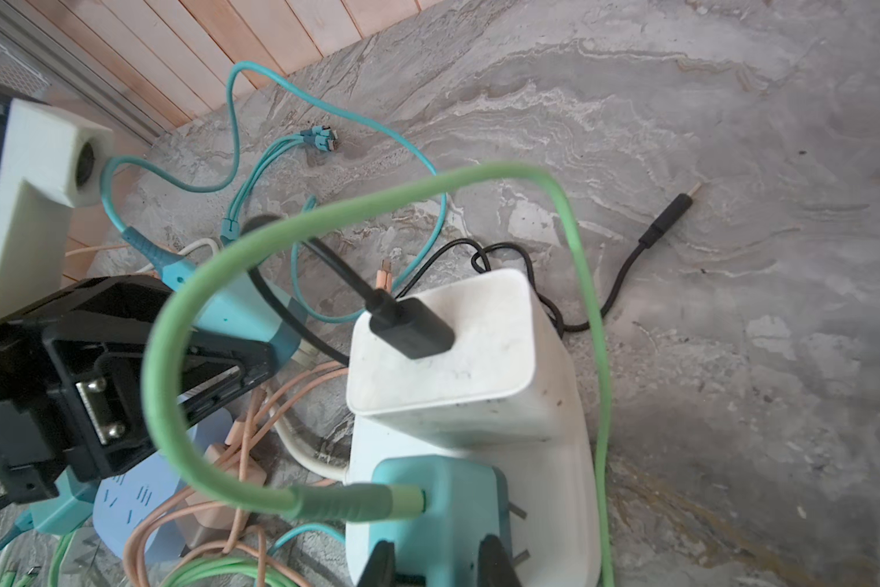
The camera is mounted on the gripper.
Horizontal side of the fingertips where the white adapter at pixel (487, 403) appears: right
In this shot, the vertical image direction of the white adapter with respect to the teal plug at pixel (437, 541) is up.
